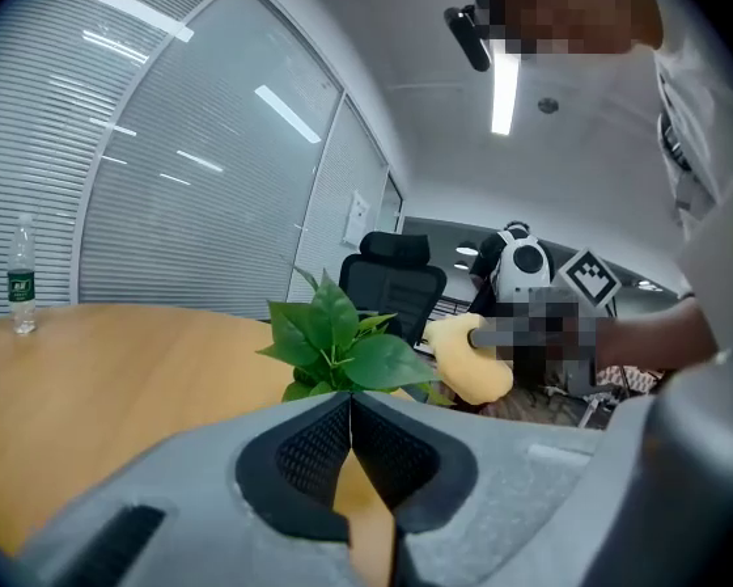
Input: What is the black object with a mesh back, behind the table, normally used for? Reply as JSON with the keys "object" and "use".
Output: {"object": "office chair", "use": "sitting on, usually at a desk or table"}
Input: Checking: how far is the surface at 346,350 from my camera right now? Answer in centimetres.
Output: 19.7
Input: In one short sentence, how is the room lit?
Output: The room is lit by bright strip lights on the ceiling, with their reflections showing in the glass wall.
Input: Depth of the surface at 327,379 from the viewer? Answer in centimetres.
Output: 18.6
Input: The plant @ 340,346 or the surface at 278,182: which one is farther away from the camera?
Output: surface at 278,182
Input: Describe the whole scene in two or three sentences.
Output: A gripper with black jaws points across a wooden table in an office-like room, with a green leafy plant just beyond it and a plastic bottle off to the left. On the right, a person in a light top reaches in beside a soft yellow item, and part of the picture is pixelated. Behind them are a black office chair, a black-and-white robot-like machine and a glass partition with blinds.
